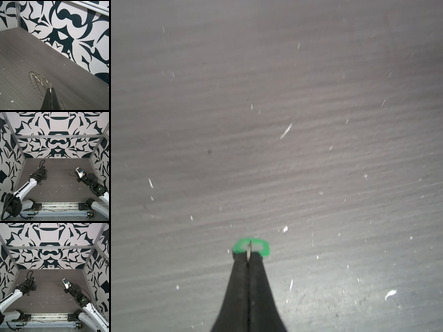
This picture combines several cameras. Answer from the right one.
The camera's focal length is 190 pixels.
Q: camera to pixel column 188, row 307 distance pls
A: Approximately 201 mm
Q: How far is pixel column 191, row 207 from where the picture was taken?
A: Approximately 217 mm
Q: Camera-to-pixel column 404, row 317 range?
A: Approximately 240 mm
Q: Not the pixel distance, the real one: how far is pixel column 191, row 207 from pixel column 404, row 317?
A: Approximately 270 mm
Q: So is pixel column 185, row 285 further from the camera than 100 mm, would you say?
A: Yes
Q: Need depth of pixel column 302, row 13 from the camera.
A: Approximately 285 mm
Q: Where along the depth axis is pixel column 373, row 249, counting from the camera?
A: Approximately 246 mm
Q: How far does the camera sit from pixel column 218, row 26?
A: Approximately 261 mm
